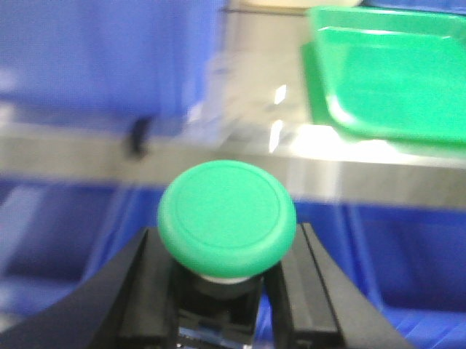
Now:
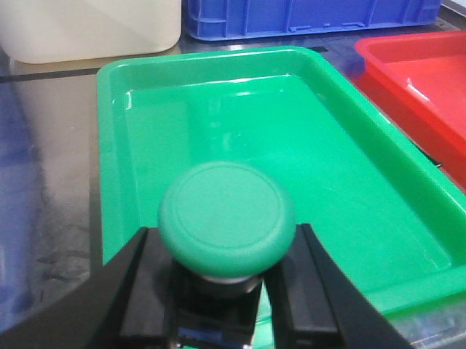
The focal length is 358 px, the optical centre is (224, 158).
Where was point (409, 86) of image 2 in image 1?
out of view
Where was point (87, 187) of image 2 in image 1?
[299, 72]
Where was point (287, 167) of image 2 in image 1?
[441, 86]
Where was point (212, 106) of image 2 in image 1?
[384, 46]
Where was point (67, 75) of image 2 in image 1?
[276, 15]
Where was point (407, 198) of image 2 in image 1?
out of view
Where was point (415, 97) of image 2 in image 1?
out of view
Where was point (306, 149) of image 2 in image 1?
[457, 80]
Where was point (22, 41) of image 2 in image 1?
out of view
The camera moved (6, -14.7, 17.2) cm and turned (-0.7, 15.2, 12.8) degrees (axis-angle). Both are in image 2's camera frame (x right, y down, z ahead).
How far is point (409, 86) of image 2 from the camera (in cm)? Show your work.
In image 1: out of view, so can't triangulate
Depth by eye ≈ 38.7 cm
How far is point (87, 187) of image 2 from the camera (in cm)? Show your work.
In image 1: (299, 72)
Lens distortion: small
With the camera's turn undone = (299, 72) rotated by (0.7, -15.2, -12.8) degrees = (183, 65)
Disparity in y = 65 - 187 = -122 px
Pixels from centre = 65 - 158 = -93 px
Depth = (focal length * move down - pixels from centre * move ahead) / disparity = (358 * (-14.7) - (-93) * 17.2) / (-122) = (-5262.6 - (-1599.6)) / (-122) = -3663 / (-122) = 30.0 cm
